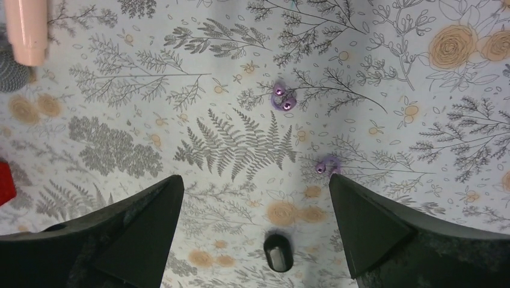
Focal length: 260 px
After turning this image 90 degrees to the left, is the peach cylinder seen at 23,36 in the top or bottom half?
bottom
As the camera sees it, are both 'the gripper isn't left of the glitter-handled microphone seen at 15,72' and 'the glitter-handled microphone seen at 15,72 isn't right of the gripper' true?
yes
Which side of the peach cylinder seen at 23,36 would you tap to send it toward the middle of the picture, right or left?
left
